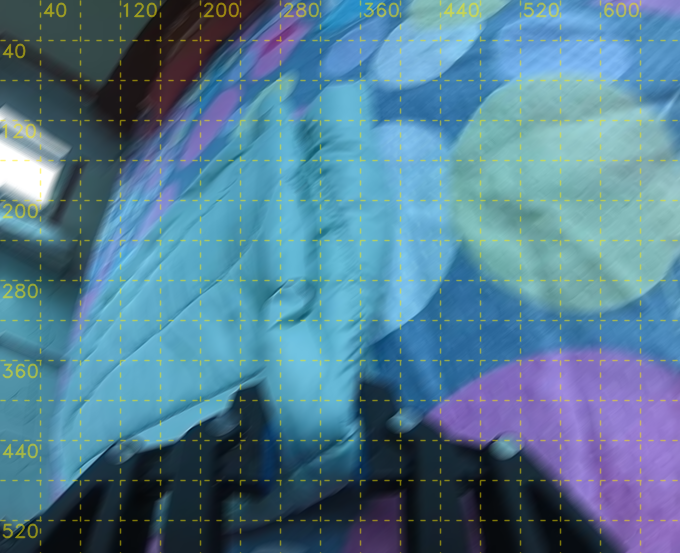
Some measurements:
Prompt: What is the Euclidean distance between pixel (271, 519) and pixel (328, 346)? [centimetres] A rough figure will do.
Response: 8

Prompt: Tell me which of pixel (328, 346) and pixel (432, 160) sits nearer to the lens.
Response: pixel (328, 346)

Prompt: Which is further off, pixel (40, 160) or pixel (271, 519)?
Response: pixel (40, 160)

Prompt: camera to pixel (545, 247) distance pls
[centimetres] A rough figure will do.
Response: 10

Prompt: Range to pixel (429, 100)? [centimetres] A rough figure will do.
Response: 16

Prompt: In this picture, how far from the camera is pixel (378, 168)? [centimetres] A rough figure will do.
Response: 15

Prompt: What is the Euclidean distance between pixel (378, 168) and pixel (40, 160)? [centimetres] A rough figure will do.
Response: 250

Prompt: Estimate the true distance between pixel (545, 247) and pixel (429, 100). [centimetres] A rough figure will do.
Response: 11

